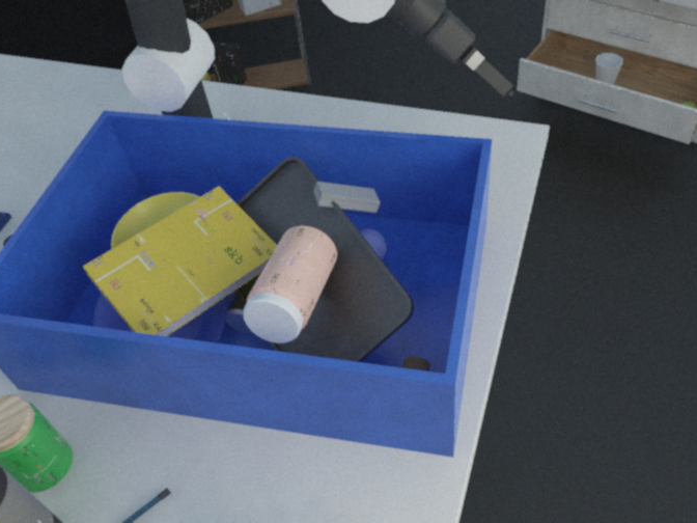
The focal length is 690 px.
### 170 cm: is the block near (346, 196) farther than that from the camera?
nope

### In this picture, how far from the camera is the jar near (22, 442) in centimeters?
80.2

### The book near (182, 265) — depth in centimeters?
92.0

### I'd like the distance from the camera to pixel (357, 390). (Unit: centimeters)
77.0

